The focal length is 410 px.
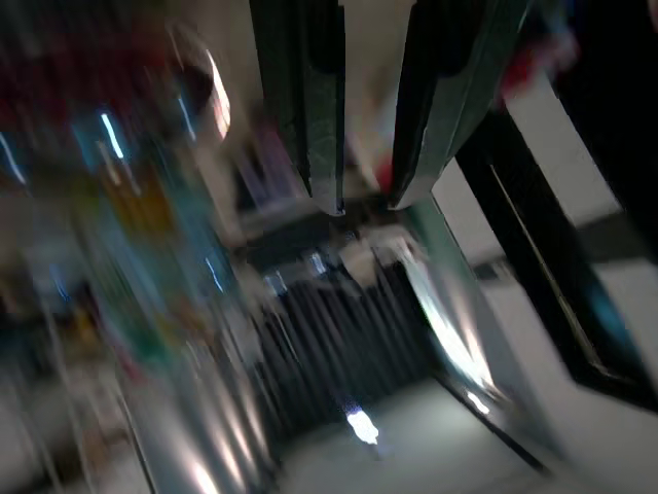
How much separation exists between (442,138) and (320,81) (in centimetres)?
2.6

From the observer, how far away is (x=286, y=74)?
0.217 feet

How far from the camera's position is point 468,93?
0.07 m

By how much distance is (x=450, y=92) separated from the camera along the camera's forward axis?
6.7 cm

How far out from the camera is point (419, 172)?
85mm

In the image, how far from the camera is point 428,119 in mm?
72

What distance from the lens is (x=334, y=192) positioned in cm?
8.9

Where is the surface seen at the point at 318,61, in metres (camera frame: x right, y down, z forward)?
(-0.002, -0.030, 0.064)

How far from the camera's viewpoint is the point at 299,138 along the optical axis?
0.07 meters

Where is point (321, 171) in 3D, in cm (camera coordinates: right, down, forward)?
(-0.2, -1.6, 8.1)

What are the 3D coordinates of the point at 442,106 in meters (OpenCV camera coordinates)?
(0.019, -0.025, 0.069)

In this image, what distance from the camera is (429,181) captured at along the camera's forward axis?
0.09 metres

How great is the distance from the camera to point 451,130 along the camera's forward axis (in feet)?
0.25
